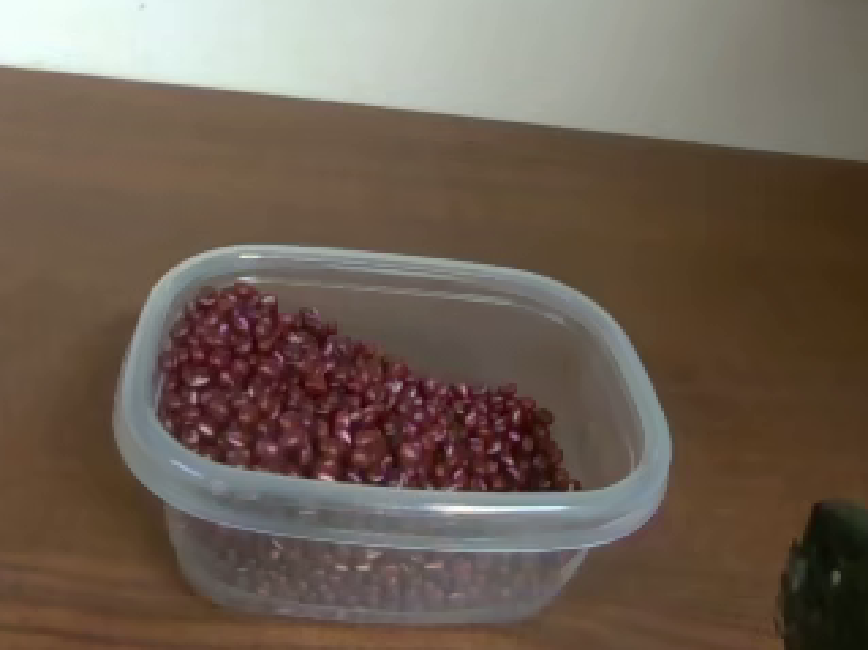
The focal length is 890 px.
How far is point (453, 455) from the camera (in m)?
0.267
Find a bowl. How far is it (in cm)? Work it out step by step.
Pixel: (311, 550)
Endpoints: (114, 418), (670, 461)
Size in pixels = sqrt((670 - 114)^2 + (461 - 418)^2) = 558 px
Real size ≈ 15.6 cm
Distance = focal length * real size / size in pixels = 890 * 15.6 / 558 = 24.9 cm
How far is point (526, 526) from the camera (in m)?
0.230
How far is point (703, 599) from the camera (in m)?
0.303
